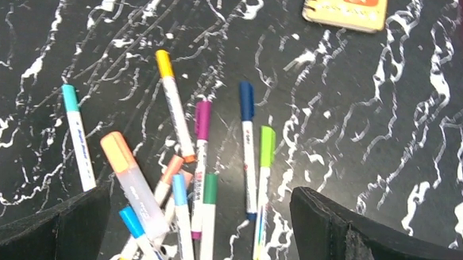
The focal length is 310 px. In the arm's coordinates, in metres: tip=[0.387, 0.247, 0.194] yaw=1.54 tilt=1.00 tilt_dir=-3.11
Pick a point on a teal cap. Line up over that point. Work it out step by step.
Teal cap: at (68, 89)
Spot straight below the gripper: (218, 193)
Offset right in the picture ≈ -0.159 m
Offset up in the picture ≈ 0.109 m
Picture right, in the arm's axes = (cos(yaw), sin(yaw)) = (cos(1.54), sin(1.54)) = (0.031, 1.000)
Picture up, in the arm's axes = (-sin(yaw), cos(yaw)) = (-1.000, 0.031)
Move = offset right × picture right + offset up × picture up = -0.159 × (0.031, 1.000) + 0.109 × (-1.000, 0.031) = (-0.114, -0.156) m
Target = tip + move = (0.387, 0.247) + (-0.114, -0.156) = (0.273, 0.091) m
Length of the move = √((-0.114)² + (-0.156)²) = 0.193 m
Lined up already (within 0.02 m)? 0.193 ≥ 0.02, so no
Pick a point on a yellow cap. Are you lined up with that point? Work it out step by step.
Yellow cap: at (162, 55)
Spot straight below the gripper: (218, 193)
Offset right in the picture ≈ -0.058 m
Offset up in the picture ≈ 0.144 m
Picture right, in the arm's axes = (cos(yaw), sin(yaw)) = (cos(1.54), sin(1.54)) = (0.031, 1.000)
Picture up, in the arm's axes = (-sin(yaw), cos(yaw)) = (-1.000, 0.031)
Move = offset right × picture right + offset up × picture up = -0.058 × (0.031, 1.000) + 0.144 × (-1.000, 0.031) = (-0.146, -0.054) m
Target = tip + move = (0.387, 0.247) + (-0.146, -0.054) = (0.241, 0.193) m
Length of the move = √((-0.146)² + (-0.054)²) = 0.156 m
Lined up (within 0.02 m)? 0.156 ≥ 0.02, so no
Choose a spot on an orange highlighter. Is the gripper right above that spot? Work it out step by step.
Orange highlighter: at (133, 183)
Spot straight below the gripper: (218, 193)
Offset right in the picture ≈ -0.081 m
Offset up in the picture ≈ 0.010 m
Picture right, in the arm's axes = (cos(yaw), sin(yaw)) = (cos(1.54), sin(1.54)) = (0.031, 1.000)
Picture up, in the arm's axes = (-sin(yaw), cos(yaw)) = (-1.000, 0.031)
Move = offset right × picture right + offset up × picture up = -0.081 × (0.031, 1.000) + 0.010 × (-1.000, 0.031) = (-0.013, -0.081) m
Target = tip + move = (0.387, 0.247) + (-0.013, -0.081) = (0.374, 0.166) m
Length of the move = √((-0.013)² + (-0.081)²) = 0.082 m
Lined up (within 0.02 m)? 0.082 ≥ 0.02, so no
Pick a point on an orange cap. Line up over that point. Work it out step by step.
Orange cap: at (119, 155)
Spot straight below the gripper: (218, 193)
Offset right in the picture ≈ -0.097 m
Offset up in the picture ≈ 0.037 m
Picture right, in the arm's axes = (cos(yaw), sin(yaw)) = (cos(1.54), sin(1.54)) = (0.031, 1.000)
Picture up, in the arm's axes = (-sin(yaw), cos(yaw)) = (-1.000, 0.031)
Move = offset right × picture right + offset up × picture up = -0.097 × (0.031, 1.000) + 0.037 × (-1.000, 0.031) = (-0.040, -0.096) m
Target = tip + move = (0.387, 0.247) + (-0.040, -0.096) = (0.347, 0.151) m
Length of the move = √((-0.040)² + (-0.096)²) = 0.104 m
Lined up already (within 0.02 m)? 0.104 ≥ 0.02, so no
